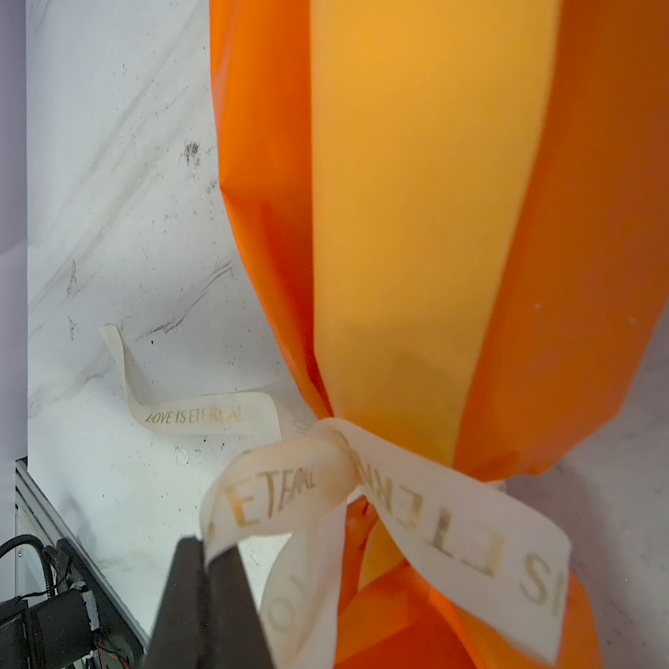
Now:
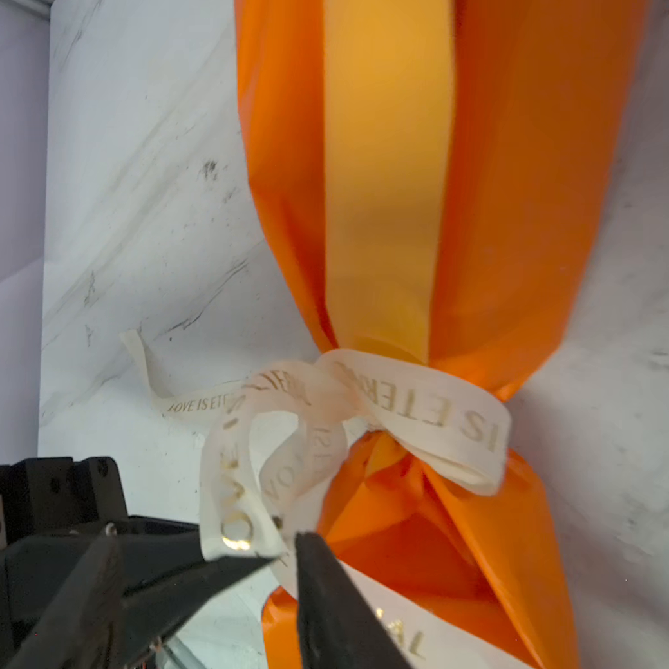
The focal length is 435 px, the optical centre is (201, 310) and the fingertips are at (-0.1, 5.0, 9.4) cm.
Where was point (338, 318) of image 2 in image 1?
[331, 375]
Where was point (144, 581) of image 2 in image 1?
out of view
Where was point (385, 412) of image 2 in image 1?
[402, 529]
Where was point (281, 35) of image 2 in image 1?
out of view
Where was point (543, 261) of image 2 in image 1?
[608, 316]
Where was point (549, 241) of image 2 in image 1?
[618, 290]
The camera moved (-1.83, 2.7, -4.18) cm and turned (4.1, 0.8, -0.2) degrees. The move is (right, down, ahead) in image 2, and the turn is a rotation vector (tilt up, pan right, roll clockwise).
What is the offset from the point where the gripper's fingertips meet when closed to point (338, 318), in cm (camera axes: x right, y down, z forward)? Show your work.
In image 1: (331, 375)
Lens distortion: small
With the camera's turn undone = (331, 375) rotated by (-4.1, -0.8, 0.2) degrees = (326, 407)
Parallax in y = 407 - 318 = 89 px
Pixels from centre = 407 - 310 = 97 px
Depth = (focal length × move down - pixels from centre × move ahead) / parallax = (435 × 2.7 - 97 × (-4.18)) / 89 = (1174.5 - (-405.46)) / 89 = 1579.96 / 89 = 17.8 cm
Right of the camera = (x - centre x) × depth / focal length = (338 - 201) × 17.8 / 435 = 5.6 cm
Down from the camera = (y - centre y) × depth / focal length = (318 - 310) × 17.8 / 435 = 0.3 cm
Offset = (right, down, depth) - fingertips = (5.6, 0.3, 17.8) - (-0.1, 5.0, 9.4) = (5.7, -4.7, 8.4) cm
Between the fingers? no
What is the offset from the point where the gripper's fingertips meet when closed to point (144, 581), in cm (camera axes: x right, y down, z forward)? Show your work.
In image 1: out of view, so can't triangulate
Depth by eye ≈ 12.6 cm
Right of the camera ≈ -1.7 cm
Down from the camera ≈ 7.4 cm
Offset = (right, down, depth) - fingertips = (-1.7, 7.4, 12.6) - (-0.1, 5.0, 9.4) = (-1.6, 2.4, 3.2) cm
Between the fingers? no
